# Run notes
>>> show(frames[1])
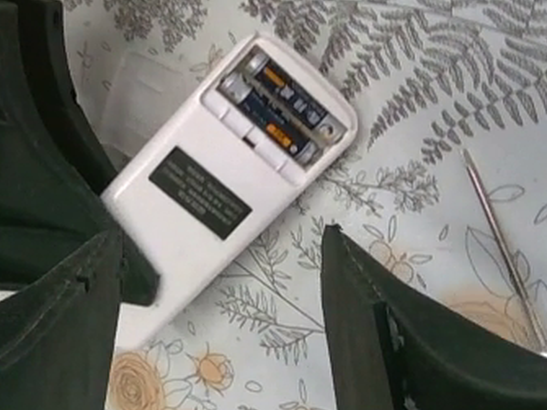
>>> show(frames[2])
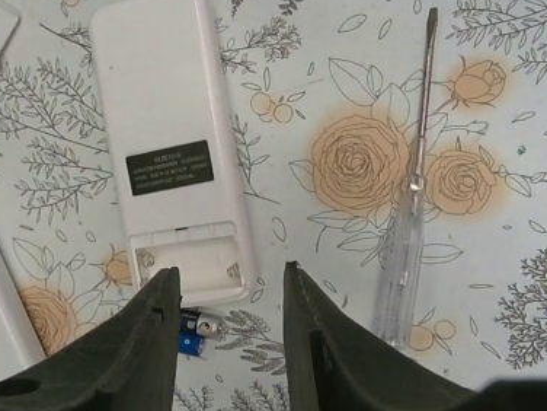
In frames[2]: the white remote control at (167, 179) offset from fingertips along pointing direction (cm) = 8.1
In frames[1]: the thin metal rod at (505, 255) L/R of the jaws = right
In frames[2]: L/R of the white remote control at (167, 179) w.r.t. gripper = left
